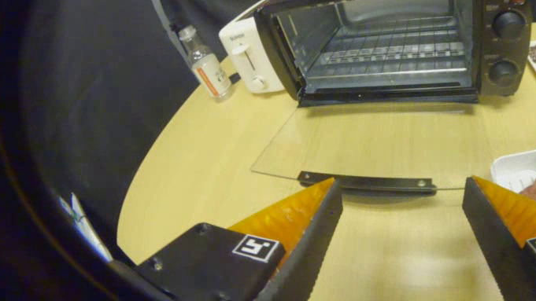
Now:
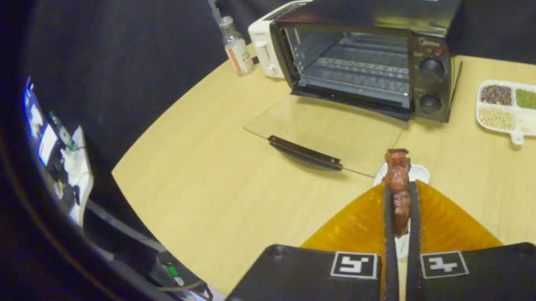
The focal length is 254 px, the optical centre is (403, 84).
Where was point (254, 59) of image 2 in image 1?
[232, 76]
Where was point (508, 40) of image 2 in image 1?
hidden
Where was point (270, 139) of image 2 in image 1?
[301, 178]
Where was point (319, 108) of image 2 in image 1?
[344, 117]
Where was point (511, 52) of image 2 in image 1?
hidden
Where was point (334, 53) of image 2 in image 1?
[337, 46]
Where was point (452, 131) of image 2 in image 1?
[523, 103]
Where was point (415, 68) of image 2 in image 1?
[486, 28]
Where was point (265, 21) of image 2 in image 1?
[241, 21]
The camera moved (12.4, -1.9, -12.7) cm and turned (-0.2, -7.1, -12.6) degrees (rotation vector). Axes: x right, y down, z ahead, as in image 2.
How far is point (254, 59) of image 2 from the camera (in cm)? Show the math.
Same point in image 1: (232, 76)
Lens distortion: too large to triangulate
Estimated depth: about 70.9 cm
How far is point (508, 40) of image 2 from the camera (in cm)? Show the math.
Same point in image 1: hidden, so can't triangulate
Estimated depth: about 68.9 cm
